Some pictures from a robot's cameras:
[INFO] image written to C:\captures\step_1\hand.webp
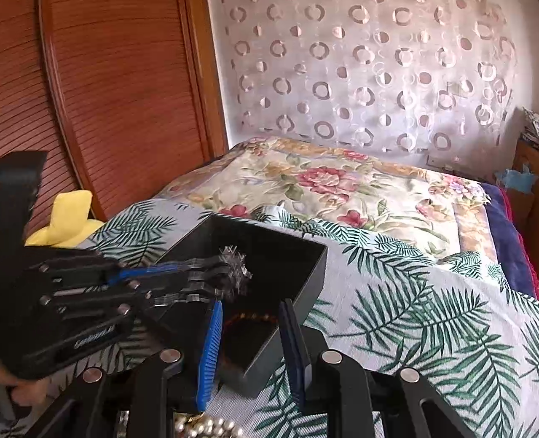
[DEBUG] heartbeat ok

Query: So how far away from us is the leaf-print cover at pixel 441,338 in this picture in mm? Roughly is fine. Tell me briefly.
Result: Estimated at 179 mm.
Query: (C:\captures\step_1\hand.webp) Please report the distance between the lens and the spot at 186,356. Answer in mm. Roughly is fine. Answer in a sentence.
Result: Its depth is about 71 mm.
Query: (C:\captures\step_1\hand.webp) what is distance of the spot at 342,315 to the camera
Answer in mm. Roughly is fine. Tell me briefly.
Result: 219 mm, roughly.
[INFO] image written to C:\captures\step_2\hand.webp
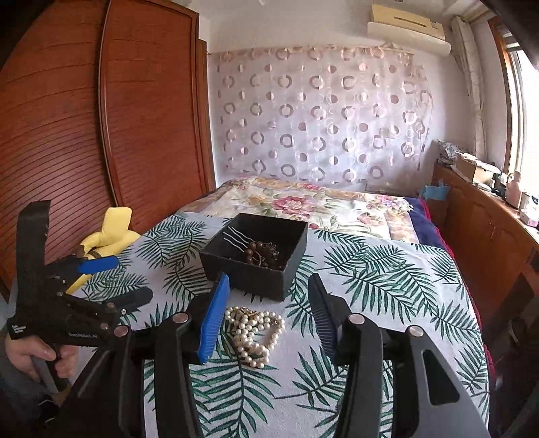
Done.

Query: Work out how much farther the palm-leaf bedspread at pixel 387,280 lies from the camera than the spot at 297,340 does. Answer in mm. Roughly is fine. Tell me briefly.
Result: 66 mm, approximately.
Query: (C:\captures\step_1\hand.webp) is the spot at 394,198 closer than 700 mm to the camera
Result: Nope
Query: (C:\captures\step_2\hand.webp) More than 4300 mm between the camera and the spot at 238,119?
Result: Nope
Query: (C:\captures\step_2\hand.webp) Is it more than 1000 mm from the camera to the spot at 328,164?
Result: Yep
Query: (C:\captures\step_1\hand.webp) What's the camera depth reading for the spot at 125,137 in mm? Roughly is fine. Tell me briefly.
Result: Somewhere near 891 mm.
